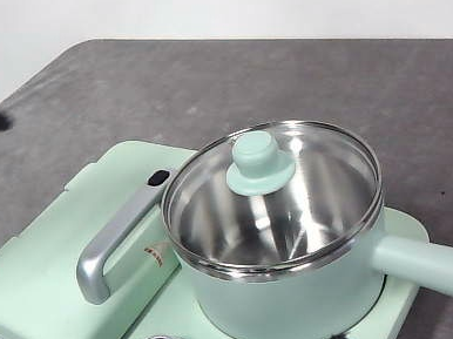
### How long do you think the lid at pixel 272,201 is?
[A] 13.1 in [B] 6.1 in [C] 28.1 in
[B] 6.1 in

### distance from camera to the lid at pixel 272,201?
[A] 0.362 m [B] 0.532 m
[A] 0.362 m

